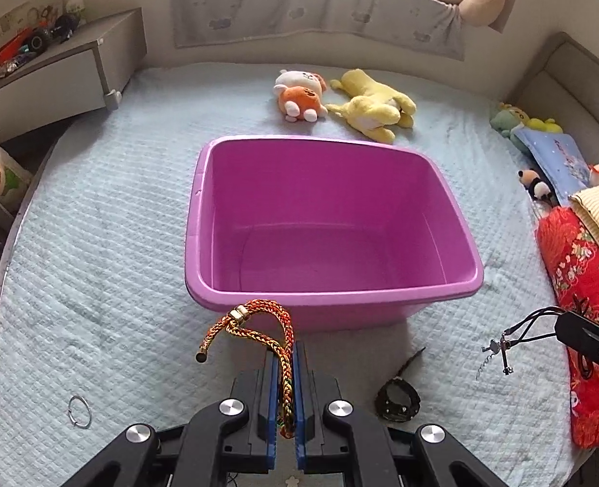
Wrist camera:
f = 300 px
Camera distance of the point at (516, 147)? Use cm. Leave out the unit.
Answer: 95.7
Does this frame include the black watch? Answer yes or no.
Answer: Yes.
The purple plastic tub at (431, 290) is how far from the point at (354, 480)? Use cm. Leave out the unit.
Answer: 28.4
